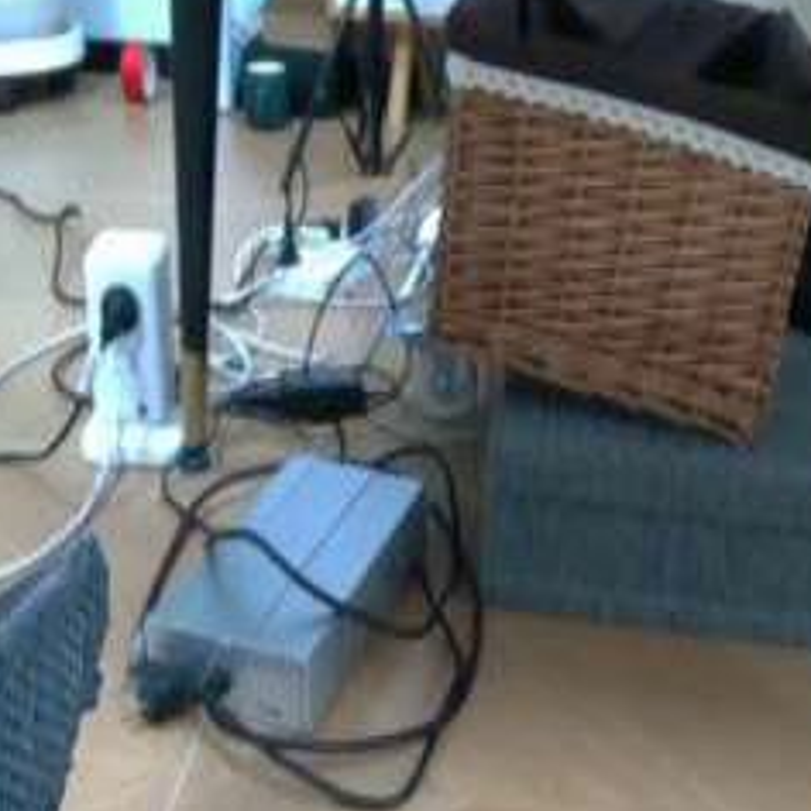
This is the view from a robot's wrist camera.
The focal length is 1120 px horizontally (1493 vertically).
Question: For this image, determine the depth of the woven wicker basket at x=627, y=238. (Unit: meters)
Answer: 0.889 m

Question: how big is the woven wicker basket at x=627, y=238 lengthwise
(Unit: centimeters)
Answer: 28.0 cm

